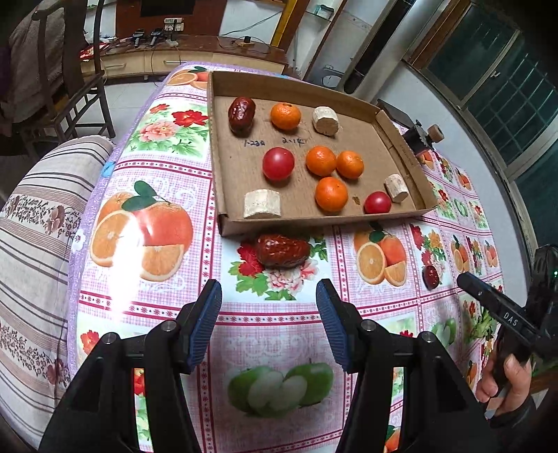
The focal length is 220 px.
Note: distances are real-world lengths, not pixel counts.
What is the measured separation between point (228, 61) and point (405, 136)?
1596 mm

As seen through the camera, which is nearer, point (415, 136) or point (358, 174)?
point (358, 174)

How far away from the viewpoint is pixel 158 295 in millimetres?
133

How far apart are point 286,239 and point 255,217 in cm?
2.8

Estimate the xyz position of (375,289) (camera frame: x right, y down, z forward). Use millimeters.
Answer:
(110, 63, 195)

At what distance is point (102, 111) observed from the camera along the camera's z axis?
0.810m

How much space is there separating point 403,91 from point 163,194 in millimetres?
2139

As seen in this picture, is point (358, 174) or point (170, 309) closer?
point (170, 309)

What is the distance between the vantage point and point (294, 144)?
0.769 feet

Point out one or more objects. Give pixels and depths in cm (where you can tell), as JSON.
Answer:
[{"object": "shallow cardboard tray", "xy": [314, 221], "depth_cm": 17.0}, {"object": "striped cushion", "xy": [35, 244]}]

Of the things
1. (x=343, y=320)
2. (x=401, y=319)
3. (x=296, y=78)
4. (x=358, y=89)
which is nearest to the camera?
(x=343, y=320)

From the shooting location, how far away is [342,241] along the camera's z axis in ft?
0.674

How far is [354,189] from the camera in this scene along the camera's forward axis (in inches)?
9.36

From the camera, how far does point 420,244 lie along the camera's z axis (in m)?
0.247

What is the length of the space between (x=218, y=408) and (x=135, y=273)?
0.116m

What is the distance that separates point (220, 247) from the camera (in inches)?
6.53

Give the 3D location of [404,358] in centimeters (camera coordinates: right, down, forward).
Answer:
(5.3, 5.1, 6.0)

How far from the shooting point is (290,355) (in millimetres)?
147
